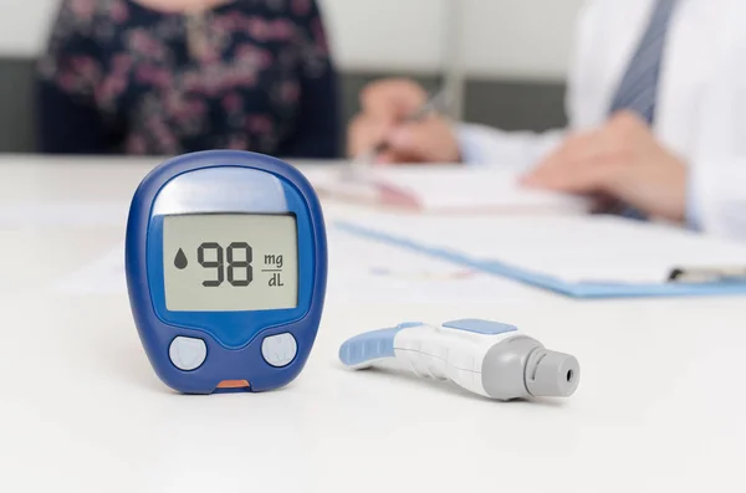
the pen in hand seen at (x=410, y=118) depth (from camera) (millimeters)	1599
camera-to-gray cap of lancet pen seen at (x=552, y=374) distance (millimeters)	544
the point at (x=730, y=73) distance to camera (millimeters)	1159
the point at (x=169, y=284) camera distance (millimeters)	555
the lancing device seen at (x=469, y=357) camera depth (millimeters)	550
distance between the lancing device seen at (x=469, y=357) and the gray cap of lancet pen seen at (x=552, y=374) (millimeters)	32
